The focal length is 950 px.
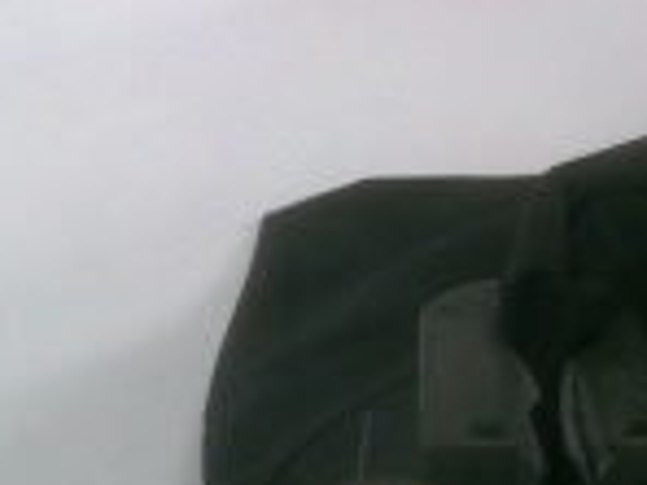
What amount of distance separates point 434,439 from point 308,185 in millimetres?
221

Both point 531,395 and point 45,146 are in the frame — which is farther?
point 45,146

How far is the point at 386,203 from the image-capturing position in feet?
0.927

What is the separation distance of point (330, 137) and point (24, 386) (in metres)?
0.132

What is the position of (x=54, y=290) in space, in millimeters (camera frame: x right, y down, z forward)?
(-68, 13, 250)

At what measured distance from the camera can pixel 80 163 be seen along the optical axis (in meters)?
0.286

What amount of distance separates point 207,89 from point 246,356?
115 millimetres

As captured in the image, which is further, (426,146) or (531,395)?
(426,146)

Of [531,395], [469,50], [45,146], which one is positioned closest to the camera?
[531,395]

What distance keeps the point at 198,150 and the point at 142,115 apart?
0.022m

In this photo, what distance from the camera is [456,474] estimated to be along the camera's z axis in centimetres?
7.8

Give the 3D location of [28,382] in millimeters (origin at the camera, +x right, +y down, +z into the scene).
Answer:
(-69, 33, 230)

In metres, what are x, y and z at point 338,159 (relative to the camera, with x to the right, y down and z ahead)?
(0.006, -0.026, 0.310)

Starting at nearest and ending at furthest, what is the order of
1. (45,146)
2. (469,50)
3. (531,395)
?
1. (531,395)
2. (45,146)
3. (469,50)

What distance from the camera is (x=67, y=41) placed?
0.323 meters

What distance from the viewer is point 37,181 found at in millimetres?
276

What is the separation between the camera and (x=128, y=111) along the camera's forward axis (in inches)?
12.02

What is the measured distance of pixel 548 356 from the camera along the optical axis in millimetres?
99

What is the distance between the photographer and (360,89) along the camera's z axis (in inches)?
13.32

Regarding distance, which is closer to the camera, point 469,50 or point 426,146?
point 426,146

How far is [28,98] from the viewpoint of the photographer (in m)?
0.301

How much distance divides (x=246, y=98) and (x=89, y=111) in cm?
5.1

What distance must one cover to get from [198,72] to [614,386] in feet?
0.853
